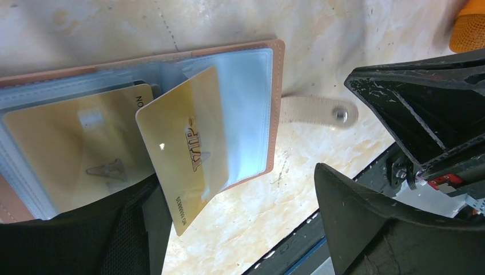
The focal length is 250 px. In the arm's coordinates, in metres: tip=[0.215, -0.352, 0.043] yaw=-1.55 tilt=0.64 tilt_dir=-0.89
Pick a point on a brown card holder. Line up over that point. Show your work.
Brown card holder: at (277, 103)
Spot straight below the gripper: (232, 155)
Offset right in the picture ≈ 0.042 m
Offset up in the picture ≈ 0.025 m
Picture right, in the arm's axes = (cos(yaw), sin(yaw)) = (cos(-1.55), sin(-1.55)) = (0.021, -1.000)
Picture up, in the arm's axes = (-sin(yaw), cos(yaw)) = (1.000, 0.021)
Move = offset right * picture right + offset up * picture up = 0.042 * (0.021, -1.000) + 0.025 * (1.000, 0.021) = (0.026, -0.041) m
Goal = tip + move = (0.215, -0.352) + (0.026, -0.041) = (0.241, -0.393) m
Distance to move = sqrt(0.026^2 + (-0.041)^2) = 0.049 m
Lined up before the move (within 0.02 m)? 0.049 >= 0.02, so no
